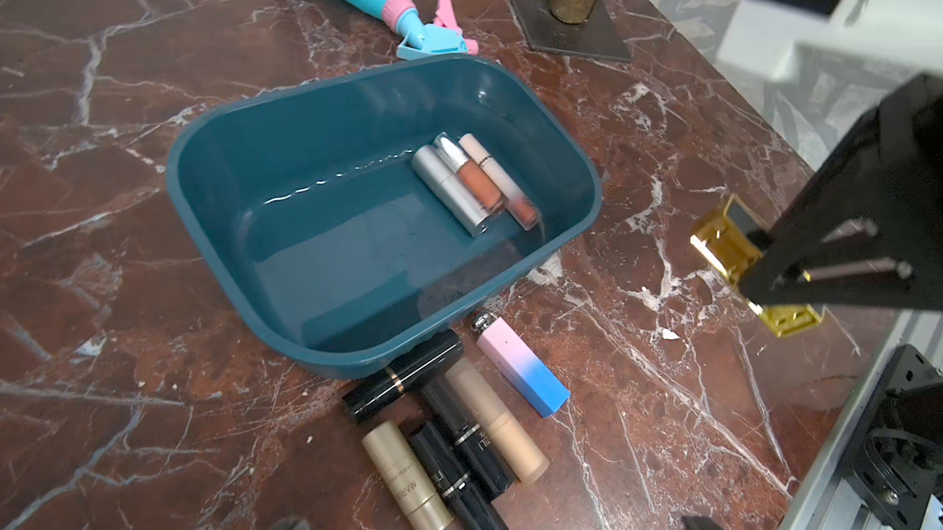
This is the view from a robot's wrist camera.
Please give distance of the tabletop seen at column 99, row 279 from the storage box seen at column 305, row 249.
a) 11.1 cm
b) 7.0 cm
a
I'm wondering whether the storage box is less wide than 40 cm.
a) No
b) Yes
b
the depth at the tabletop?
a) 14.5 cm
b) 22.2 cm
b
